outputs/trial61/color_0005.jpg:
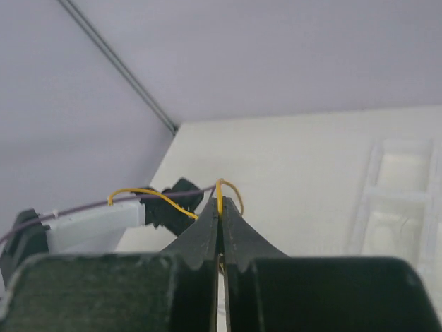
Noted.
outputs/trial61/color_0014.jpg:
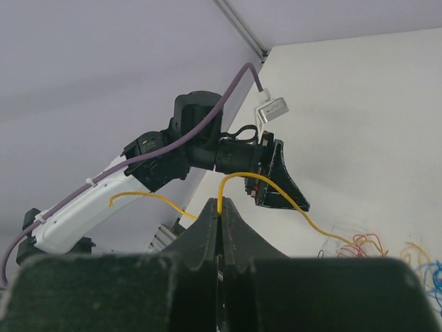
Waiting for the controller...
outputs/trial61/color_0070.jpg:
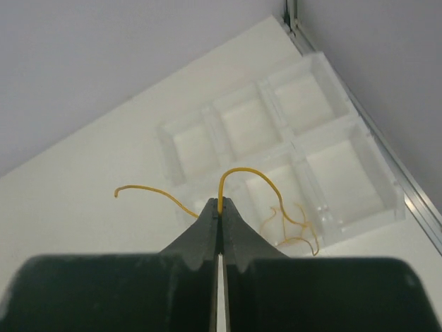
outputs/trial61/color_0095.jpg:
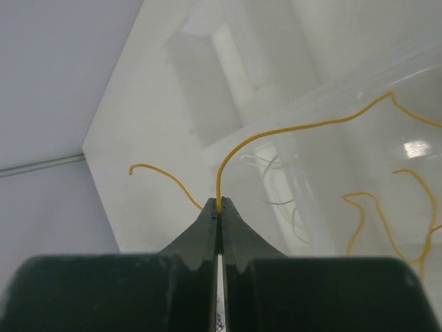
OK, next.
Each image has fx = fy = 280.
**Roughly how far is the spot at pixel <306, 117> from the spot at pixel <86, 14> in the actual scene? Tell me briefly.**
About 42.6 centimeters.

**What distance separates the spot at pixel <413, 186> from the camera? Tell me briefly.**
I'd estimate 22.9 centimeters.

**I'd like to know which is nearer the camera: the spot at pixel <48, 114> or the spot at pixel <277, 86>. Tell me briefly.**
The spot at pixel <277, 86>.

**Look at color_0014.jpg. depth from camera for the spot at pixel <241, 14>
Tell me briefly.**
Roughly 91.3 centimeters from the viewpoint.

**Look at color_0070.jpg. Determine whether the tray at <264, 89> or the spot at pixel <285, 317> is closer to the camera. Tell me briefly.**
The spot at pixel <285, 317> is the nearer one.

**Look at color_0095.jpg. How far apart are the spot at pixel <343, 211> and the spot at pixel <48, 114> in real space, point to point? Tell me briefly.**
Around 71.7 centimeters.

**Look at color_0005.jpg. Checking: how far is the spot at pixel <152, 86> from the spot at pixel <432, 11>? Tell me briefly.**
The distance is about 84.6 centimeters.

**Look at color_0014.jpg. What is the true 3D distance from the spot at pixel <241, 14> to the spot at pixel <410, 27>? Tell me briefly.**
49.5 centimeters or so.

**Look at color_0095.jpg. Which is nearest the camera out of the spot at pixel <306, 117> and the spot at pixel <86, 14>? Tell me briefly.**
The closer one is the spot at pixel <306, 117>.

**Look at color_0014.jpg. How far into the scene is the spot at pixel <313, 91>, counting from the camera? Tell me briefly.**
Looks like 77.0 centimeters.

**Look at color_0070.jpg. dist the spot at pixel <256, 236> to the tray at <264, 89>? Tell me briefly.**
The distance is about 47.3 centimeters.

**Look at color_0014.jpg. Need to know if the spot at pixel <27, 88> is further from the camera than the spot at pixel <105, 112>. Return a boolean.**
False

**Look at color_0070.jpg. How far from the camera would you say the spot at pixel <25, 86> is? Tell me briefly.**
I'd estimate 54.7 centimeters.

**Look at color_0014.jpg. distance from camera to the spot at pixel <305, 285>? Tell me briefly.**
I'd estimate 3.1 centimeters.

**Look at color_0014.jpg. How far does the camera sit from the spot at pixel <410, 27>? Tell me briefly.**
Estimated at 65.7 centimeters.

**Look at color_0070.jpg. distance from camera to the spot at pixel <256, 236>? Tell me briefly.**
9.1 centimeters from the camera.

